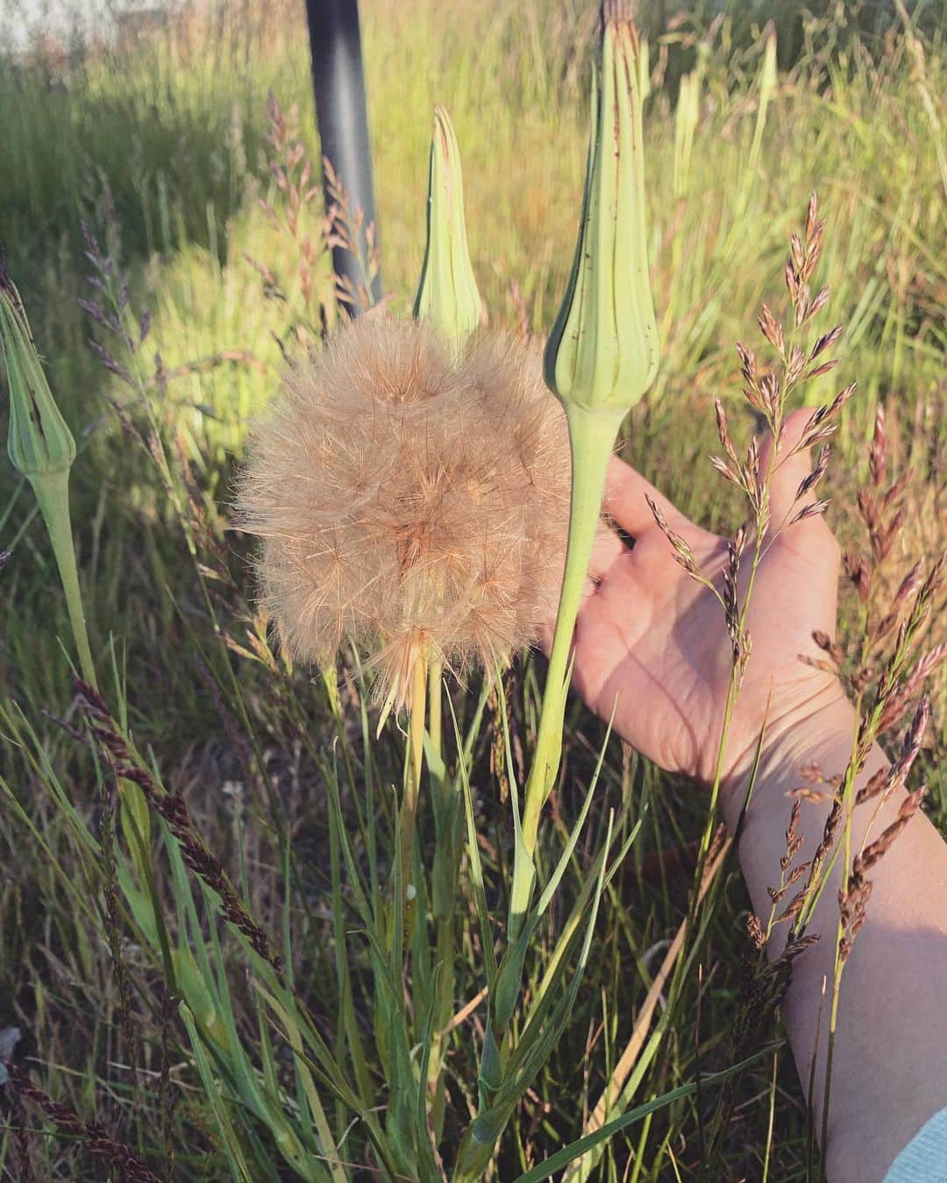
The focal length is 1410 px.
For my lab report, what is the width of the giant dandelion puff in cm? A rough figure will do. Digits only.
8
From this vantage point, how far off is the giant dandelion puff in cm? A rough figure will do. Digits only.
36
Please give distance of the thick green stem seen at (x=557, y=678) from the giant dandelion puff seen at (x=409, y=500). In cm, please. A rough figure will do. Digits only.
8
